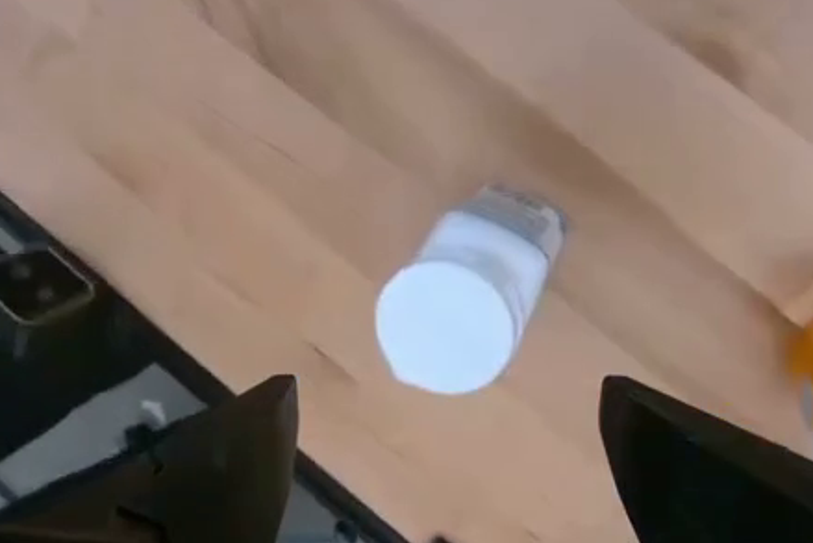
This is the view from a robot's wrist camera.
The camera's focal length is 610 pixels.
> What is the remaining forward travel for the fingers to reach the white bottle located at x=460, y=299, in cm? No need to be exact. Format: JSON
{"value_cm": 5}
